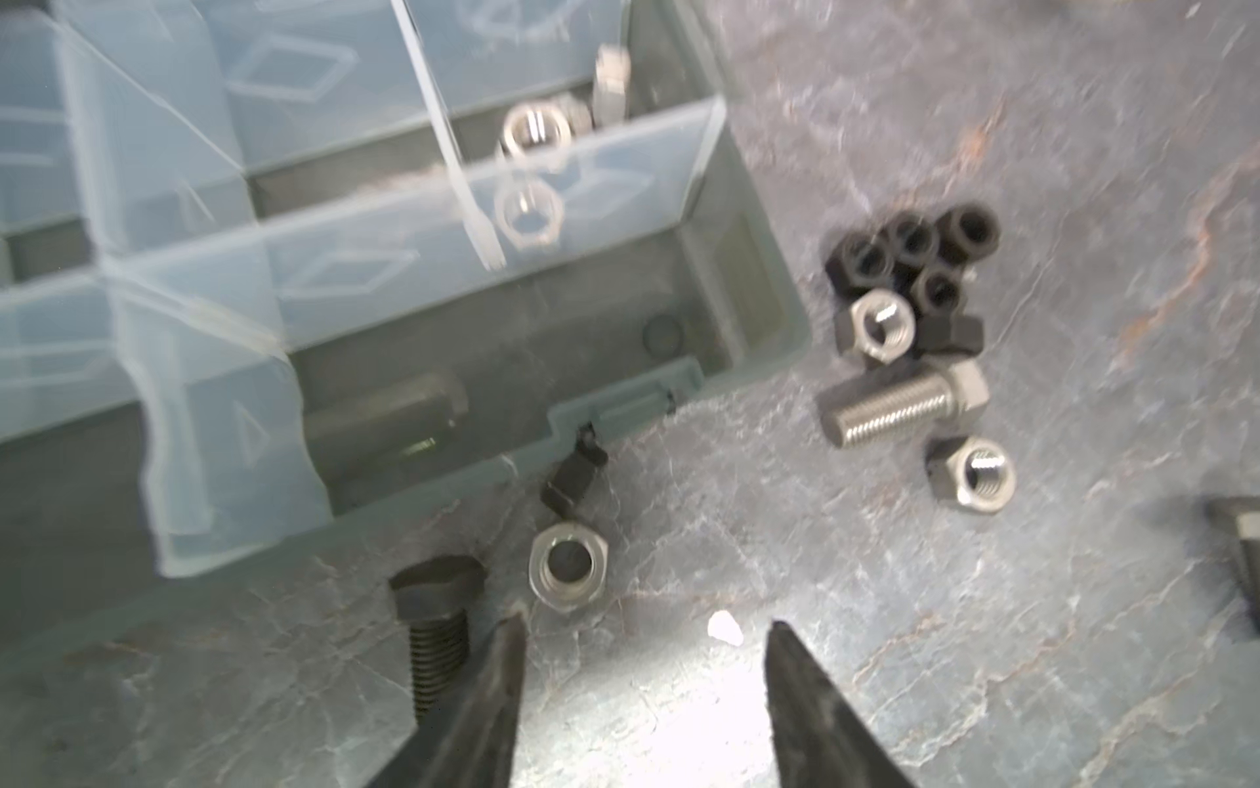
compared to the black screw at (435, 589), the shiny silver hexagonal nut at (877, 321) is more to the right in this shot.
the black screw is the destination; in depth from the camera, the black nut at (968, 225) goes closer
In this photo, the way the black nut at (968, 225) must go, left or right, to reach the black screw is left.
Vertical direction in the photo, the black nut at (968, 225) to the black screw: down.
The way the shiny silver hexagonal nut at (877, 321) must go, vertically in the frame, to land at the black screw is down.
